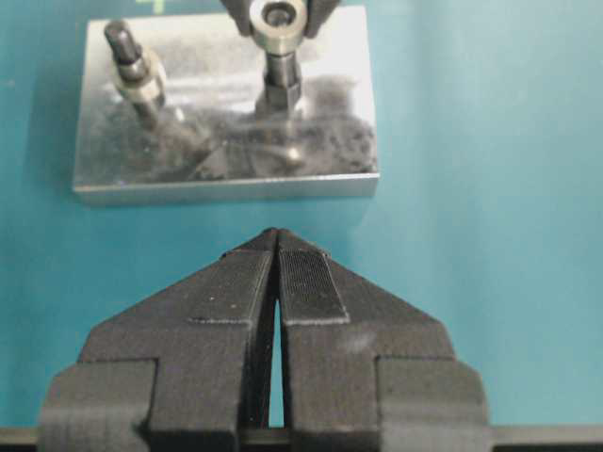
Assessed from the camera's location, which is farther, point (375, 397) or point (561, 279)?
point (561, 279)

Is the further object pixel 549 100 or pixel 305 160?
pixel 549 100

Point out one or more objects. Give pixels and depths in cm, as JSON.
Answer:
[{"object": "washer", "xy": [281, 43], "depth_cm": 23.1}, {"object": "shaft", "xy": [283, 82], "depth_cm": 27.0}]

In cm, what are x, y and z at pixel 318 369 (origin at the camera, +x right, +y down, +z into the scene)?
(0.4, 1.9, 7.9)

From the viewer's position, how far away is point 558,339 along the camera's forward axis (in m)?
0.26

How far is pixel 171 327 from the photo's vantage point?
85mm

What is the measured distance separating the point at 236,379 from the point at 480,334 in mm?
212

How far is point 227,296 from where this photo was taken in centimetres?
10.0

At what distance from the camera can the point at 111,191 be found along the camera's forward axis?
278 mm

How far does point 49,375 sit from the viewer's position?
26.8cm

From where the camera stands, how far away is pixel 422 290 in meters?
0.27

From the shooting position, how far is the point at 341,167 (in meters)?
0.27

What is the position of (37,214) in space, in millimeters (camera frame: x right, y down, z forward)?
(-124, -4, 294)

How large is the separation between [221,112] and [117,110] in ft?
0.17

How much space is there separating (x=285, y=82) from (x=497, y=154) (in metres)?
0.11

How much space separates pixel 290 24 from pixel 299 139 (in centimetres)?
6.3

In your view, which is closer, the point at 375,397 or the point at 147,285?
the point at 375,397

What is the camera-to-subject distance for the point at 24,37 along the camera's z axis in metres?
0.33
